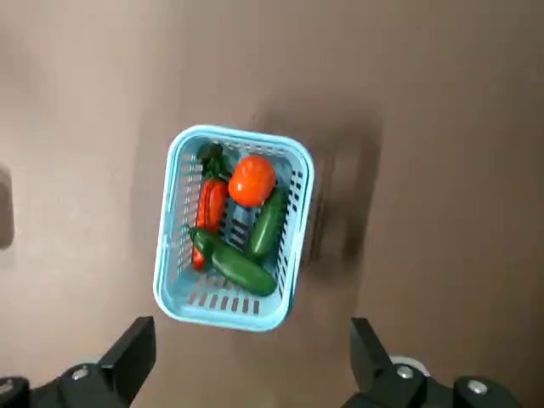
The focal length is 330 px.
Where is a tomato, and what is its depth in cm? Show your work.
Pixel: (252, 180)
Edge pixels: (241, 205), (265, 157)
Size in pixels = √((265 − 241)² + (205 − 157)²) = 54 px
True size ≈ 8.7 cm
Depth = focal length × true size / size in pixels = 330 × 8.7 / 54 = 53.2 cm
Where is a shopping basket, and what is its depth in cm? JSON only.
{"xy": [234, 228], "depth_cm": 60.4}
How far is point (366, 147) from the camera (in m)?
0.589
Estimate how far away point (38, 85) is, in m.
0.567
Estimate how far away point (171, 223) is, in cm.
46.0
